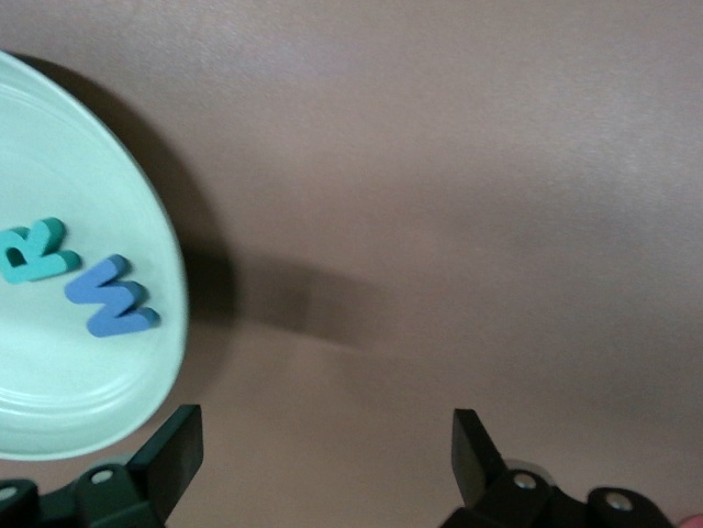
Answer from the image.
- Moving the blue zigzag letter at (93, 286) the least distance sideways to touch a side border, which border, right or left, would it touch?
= left
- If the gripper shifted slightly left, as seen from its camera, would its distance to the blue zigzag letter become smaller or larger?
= smaller
